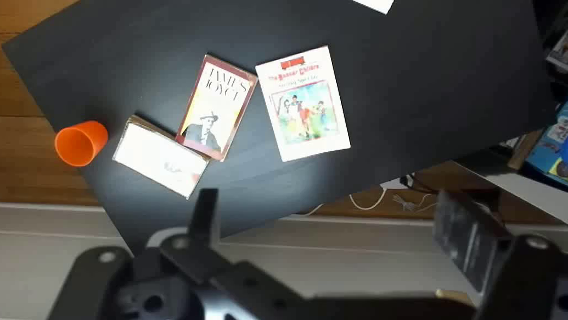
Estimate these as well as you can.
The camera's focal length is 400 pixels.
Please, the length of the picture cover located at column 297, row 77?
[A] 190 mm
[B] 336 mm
[A] 190 mm
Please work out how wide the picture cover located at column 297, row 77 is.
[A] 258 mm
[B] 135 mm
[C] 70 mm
[B] 135 mm
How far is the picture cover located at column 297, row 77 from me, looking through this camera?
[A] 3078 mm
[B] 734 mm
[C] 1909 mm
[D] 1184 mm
[B] 734 mm
